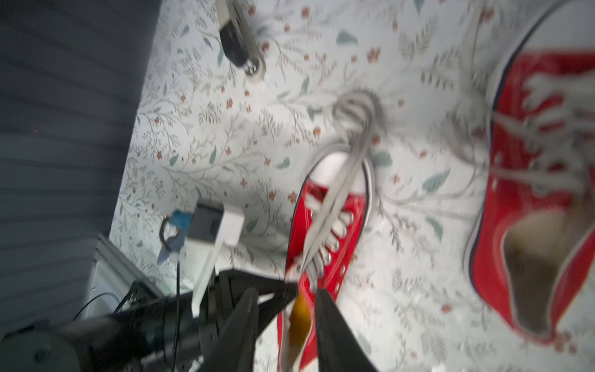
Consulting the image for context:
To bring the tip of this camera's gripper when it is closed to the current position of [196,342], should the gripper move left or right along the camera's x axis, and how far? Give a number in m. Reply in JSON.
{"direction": "left", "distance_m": 0.080}

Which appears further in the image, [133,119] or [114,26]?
[133,119]

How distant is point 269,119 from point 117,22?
17.41 inches

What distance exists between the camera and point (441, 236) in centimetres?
22.2

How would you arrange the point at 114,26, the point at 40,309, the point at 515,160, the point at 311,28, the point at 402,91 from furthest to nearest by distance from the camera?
the point at 40,309, the point at 114,26, the point at 311,28, the point at 402,91, the point at 515,160

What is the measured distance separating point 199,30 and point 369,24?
334mm

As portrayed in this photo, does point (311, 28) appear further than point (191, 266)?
Yes

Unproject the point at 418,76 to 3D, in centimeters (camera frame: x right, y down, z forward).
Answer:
(15.0, -11.4, 23.9)

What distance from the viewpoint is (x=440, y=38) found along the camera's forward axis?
232 mm

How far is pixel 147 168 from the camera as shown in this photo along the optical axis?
47.1 cm

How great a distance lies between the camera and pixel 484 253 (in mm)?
170

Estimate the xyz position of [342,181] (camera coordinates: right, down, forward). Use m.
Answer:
(0.058, -0.001, 0.222)

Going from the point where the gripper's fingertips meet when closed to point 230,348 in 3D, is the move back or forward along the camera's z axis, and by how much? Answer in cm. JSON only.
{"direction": "back", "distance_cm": 3.3}

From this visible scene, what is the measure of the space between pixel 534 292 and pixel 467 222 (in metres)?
0.073

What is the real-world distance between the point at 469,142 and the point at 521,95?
0.186 ft

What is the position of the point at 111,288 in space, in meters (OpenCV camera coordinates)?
(-0.433, 0.243, 0.511)

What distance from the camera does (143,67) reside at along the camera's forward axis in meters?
0.524

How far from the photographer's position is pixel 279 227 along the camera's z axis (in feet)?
1.017

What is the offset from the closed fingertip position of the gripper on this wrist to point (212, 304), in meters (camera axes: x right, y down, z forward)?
(-0.067, 0.048, 0.086)

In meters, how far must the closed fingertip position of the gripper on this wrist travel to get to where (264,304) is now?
0.152

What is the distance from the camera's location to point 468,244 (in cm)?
21.1

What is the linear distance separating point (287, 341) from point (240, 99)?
33.4 centimetres

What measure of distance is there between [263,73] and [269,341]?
384 mm

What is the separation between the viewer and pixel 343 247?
0.737 feet

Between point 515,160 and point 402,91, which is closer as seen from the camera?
point 515,160

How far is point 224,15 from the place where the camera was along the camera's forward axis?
0.322 meters

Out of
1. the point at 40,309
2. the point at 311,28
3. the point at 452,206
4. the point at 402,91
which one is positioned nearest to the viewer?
the point at 452,206
